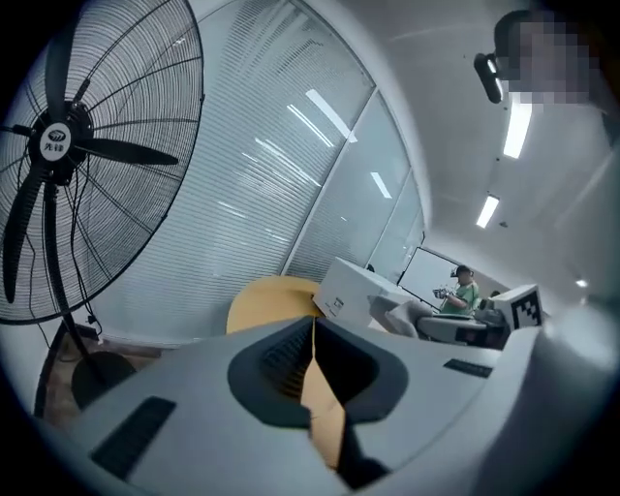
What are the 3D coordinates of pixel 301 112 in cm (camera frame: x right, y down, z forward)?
(-5.1, -71.6, 61.3)

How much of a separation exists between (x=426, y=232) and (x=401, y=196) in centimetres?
238.4

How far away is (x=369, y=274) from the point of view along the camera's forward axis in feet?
1.957

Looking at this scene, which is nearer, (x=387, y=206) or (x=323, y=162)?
(x=323, y=162)

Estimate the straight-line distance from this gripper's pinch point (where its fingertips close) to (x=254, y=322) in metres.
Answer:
0.388

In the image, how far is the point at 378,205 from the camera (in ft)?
4.387

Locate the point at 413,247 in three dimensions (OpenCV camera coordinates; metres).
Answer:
(2.209, 0.001, 2.804)

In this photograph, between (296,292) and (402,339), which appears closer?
(402,339)

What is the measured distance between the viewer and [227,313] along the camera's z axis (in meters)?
0.816

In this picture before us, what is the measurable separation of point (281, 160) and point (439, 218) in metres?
4.106

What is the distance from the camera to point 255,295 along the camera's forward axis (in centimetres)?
53.4

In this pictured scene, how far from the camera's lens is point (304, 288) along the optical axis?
32.99 inches

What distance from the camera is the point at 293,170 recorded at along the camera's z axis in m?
0.737

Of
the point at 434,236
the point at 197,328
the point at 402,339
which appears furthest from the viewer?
the point at 434,236

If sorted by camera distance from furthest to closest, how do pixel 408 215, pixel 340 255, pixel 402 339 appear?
pixel 408 215 → pixel 340 255 → pixel 402 339

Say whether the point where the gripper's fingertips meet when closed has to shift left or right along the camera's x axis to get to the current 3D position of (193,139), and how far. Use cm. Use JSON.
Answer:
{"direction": "left", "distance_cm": 37.2}

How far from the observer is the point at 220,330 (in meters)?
0.825

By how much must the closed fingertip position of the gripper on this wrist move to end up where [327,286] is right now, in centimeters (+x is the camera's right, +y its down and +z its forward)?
(6.6, 12.1, 52.9)

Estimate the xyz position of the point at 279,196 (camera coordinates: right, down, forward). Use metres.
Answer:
(-0.172, -0.277, 0.752)

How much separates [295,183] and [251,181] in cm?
24.9

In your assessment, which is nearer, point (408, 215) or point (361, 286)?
point (361, 286)

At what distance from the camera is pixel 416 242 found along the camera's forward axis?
9.214 ft

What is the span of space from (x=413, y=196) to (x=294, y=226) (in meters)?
1.951

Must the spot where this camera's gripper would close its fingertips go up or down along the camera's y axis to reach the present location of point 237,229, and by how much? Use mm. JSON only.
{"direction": "up", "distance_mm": 146}

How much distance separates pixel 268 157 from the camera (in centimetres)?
63.2

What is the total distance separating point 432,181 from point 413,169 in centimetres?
122.5

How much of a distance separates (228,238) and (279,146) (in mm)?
529
